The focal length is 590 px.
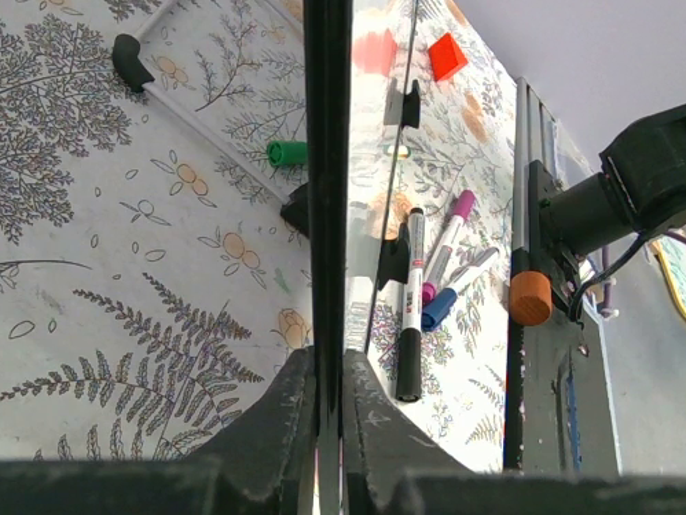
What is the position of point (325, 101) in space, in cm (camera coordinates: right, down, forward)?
(-0.2, -2.0, 7.9)

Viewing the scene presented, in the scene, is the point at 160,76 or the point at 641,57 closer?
the point at 160,76

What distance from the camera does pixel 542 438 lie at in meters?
0.374

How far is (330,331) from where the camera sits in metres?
0.109

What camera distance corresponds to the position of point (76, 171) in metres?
0.214

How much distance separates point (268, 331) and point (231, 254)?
1.43 inches

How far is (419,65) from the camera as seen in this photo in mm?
532

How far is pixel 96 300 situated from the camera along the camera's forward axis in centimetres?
19.5

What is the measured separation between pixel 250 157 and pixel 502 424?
0.212 m

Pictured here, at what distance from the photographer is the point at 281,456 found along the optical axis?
0.258ft

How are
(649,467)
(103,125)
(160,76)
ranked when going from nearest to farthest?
(103,125) → (160,76) → (649,467)

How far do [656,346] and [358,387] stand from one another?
0.667 metres

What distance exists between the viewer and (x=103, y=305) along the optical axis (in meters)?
0.195

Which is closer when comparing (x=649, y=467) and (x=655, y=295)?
(x=649, y=467)

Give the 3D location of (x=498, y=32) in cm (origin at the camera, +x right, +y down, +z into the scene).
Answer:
(19.7, -28.5, 76.6)

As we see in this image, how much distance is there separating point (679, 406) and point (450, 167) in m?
0.396

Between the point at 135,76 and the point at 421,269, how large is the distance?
18.2 cm

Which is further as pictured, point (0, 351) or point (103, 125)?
point (103, 125)

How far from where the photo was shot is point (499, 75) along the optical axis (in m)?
0.721

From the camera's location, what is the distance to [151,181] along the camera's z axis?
23.8cm

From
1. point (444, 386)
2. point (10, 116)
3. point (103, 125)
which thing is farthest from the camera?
point (444, 386)

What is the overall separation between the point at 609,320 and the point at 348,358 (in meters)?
0.529

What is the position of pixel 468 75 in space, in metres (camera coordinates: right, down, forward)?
(0.129, -0.188, 0.624)
